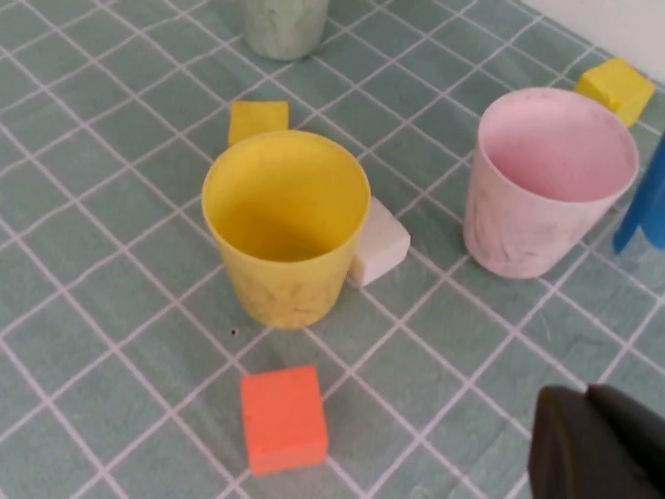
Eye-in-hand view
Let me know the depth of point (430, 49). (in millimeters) ~489 millimeters
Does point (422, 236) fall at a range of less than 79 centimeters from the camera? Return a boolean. True
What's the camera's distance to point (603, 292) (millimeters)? ~376 millimeters
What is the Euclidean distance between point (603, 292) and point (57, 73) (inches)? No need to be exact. ~16 inches
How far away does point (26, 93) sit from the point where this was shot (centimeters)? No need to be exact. ~44 centimeters
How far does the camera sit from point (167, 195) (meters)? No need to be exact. ~0.40 meters
